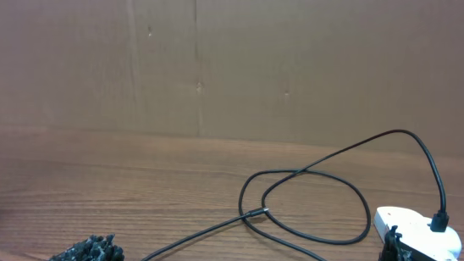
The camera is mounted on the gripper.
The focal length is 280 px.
A person stands in front of the camera, facing it. Which of their hands, right or left, is farther from the white adapter?

right

Suppose a check flags an error unless the connector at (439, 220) sits right of the gripper from the camera's view. Would the check pass?

yes

If the image were flipped top to bottom before planning, on which side, left or right, would the connector appear?

right

